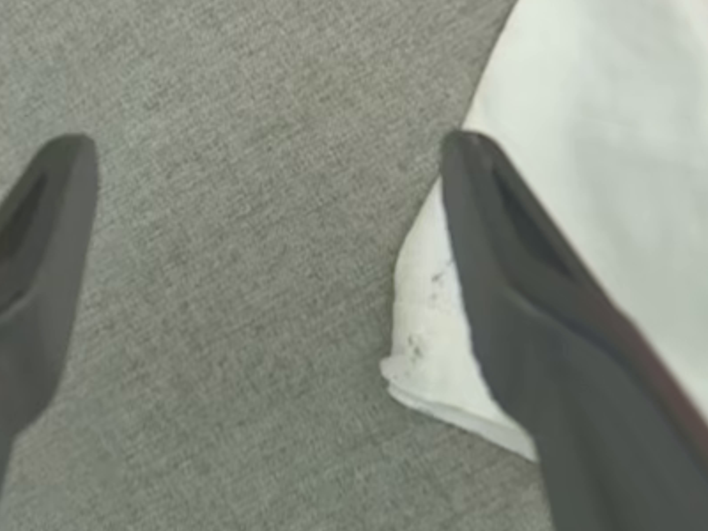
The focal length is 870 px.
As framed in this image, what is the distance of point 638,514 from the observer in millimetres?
70

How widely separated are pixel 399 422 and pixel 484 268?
0.362 ft

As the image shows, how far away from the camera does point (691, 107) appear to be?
0.588 feet

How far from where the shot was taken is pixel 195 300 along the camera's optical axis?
19.4 cm

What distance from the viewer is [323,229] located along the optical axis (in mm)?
192

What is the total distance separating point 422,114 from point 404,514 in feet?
0.280

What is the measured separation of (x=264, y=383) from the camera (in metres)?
0.196

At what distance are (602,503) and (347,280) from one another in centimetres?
12.4

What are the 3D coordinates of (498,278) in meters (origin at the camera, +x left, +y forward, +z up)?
(-0.013, 0.086, -0.001)

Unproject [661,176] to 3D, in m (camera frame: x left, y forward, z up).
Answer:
(-0.062, 0.184, 0.019)

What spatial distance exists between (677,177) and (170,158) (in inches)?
4.18

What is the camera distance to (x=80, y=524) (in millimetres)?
200

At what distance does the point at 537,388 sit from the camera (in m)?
0.084

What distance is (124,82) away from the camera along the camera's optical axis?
0.627 ft

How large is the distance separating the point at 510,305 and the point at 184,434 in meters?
0.128

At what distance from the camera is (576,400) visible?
78 millimetres

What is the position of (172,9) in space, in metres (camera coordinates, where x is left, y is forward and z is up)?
(0.041, 0.190, 0.059)
